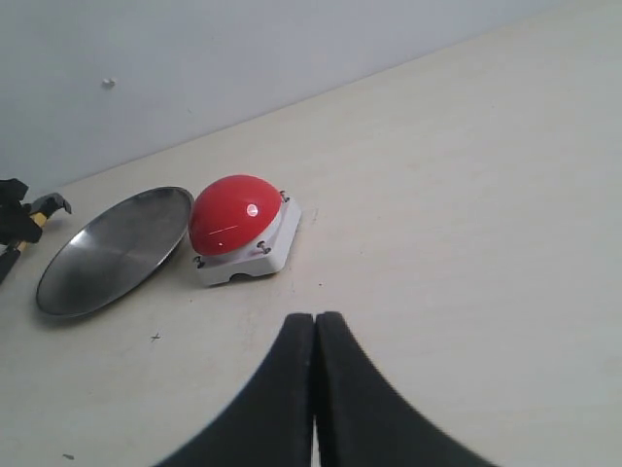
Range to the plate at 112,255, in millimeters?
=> 576mm
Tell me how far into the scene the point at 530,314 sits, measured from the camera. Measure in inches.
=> 12in
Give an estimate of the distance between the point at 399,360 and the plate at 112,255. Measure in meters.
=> 0.40m
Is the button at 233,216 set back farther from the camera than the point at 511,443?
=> yes
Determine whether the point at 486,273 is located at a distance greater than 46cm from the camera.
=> no
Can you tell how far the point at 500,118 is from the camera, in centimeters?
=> 46cm
